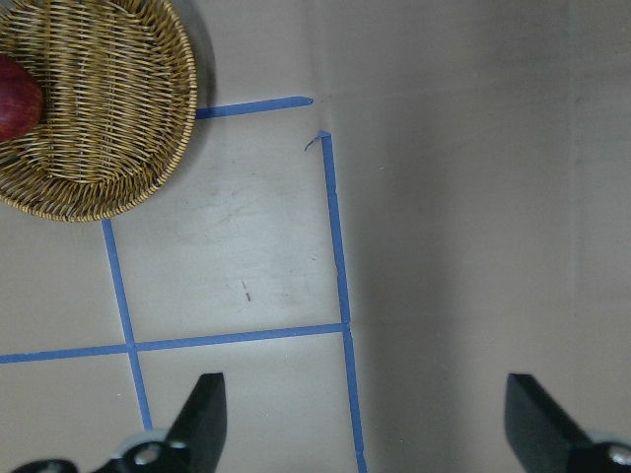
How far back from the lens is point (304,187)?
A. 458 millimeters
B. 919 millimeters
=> A
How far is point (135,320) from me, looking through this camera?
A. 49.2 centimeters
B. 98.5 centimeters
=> A
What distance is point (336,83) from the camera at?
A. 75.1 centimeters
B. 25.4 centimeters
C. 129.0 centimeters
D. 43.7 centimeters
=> D
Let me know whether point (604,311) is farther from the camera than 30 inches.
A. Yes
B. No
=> B
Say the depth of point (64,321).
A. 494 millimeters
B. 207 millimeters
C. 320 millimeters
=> A
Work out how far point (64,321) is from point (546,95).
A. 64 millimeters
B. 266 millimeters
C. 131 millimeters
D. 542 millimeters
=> D
